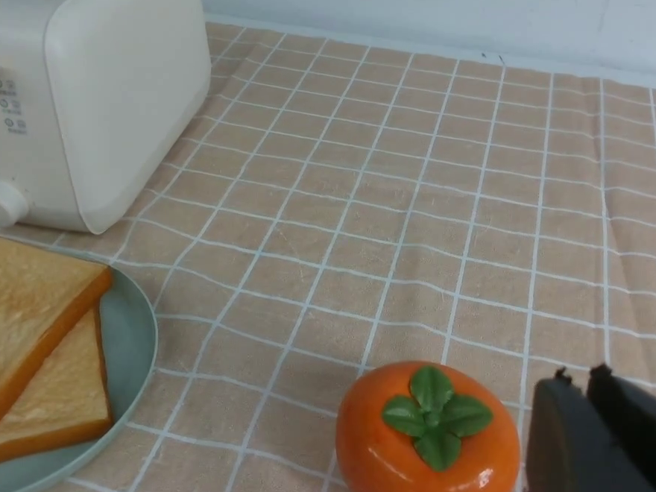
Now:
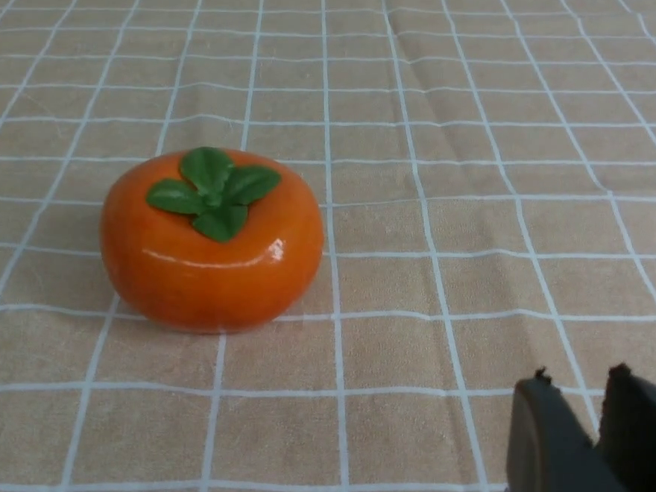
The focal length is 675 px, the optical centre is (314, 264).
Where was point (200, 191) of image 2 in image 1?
[423, 408]
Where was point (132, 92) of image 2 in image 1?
[363, 243]
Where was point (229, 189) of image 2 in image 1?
[447, 413]
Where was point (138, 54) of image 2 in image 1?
[371, 201]
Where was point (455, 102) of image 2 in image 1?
out of view
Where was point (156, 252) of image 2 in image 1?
[383, 464]
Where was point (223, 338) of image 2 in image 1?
out of view
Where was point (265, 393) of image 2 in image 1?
out of view
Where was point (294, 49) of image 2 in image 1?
[509, 219]
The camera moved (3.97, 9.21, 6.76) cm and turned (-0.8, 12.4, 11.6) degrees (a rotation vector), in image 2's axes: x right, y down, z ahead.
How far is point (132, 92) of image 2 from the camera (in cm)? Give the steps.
In image 1: (363, 243)
Lens distortion: small
Without the rotation = (363, 243) rotated by (0.8, -12.4, -11.6) degrees = (211, 239)
Shift in y = 239 - 92 = 147 px
Pixels from centre = 239 - 264 = -25 px
Depth = (focal length · move down - pixels from centre · move ahead) / shift = (675 · 9.21 - (-25) · 6.76) / 147 = (6216.75 - (-169)) / 147 = 6385.75 / 147 = 43.4 cm
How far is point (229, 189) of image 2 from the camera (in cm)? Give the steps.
In image 1: (447, 413)
Lens distortion: small
Without the rotation = (447, 413) rotated by (0.8, -12.4, -11.6) degrees = (326, 385)
Shift in y = 385 - 189 = 196 px
Pixels from centre = 385 - 264 = 121 px
Depth = (focal length · move down - pixels from centre · move ahead) / shift = (675 · 9.21 - 121 · 6.76) / 196 = (6216.75 - 817.96) / 196 = 5398.79 / 196 = 27.5 cm
